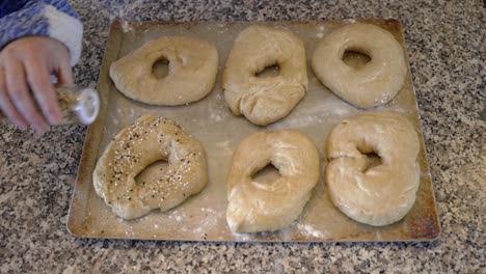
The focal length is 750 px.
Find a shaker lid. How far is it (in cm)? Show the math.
Location: (87, 106)
Edges: (85, 124), (89, 88)
Apparent size = √((89 - 85)² + (124 - 88)²) = 36 px
Real size ≈ 4.2 cm
Distance from the camera = focal length × real size / apparent size = 750 × 4.2 / 36 = 87.5 cm
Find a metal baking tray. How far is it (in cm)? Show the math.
Location: (226, 140)
Edges: (86, 137), (429, 171)
Apparent size = √((429 - 86)² + (171 - 137)²) = 345 px
Real size ≈ 43.6 cm
Distance from the camera = focal length × real size / apparent size = 750 × 43.6 / 345 = 94.8 cm
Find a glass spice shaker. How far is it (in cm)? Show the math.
Location: (78, 105)
Edges: (57, 91), (97, 115)
Apparent size = √((97 - 57)² + (115 - 91)²) = 47 px
Real size ≈ 5.4 cm
Distance from the camera = focal length × real size / apparent size = 750 × 5.4 / 47 = 86.2 cm
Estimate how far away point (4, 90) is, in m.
0.803
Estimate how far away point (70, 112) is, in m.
0.869
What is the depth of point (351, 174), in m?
0.901
